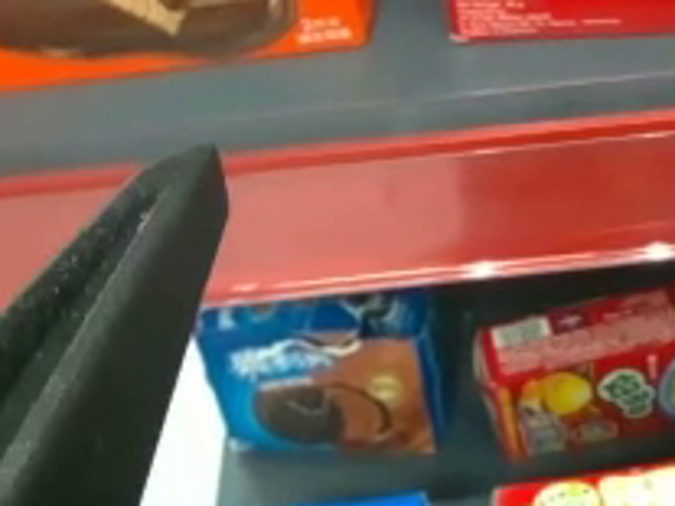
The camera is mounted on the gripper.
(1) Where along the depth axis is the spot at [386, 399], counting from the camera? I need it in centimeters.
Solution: 57.0 centimetres
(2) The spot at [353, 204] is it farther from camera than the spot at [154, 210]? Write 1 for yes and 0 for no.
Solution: 1
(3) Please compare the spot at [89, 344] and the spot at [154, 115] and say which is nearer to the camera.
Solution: The spot at [89, 344]
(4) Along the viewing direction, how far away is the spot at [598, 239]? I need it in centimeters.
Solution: 24.9 centimetres
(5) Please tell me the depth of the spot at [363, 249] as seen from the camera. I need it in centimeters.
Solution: 25.7 centimetres
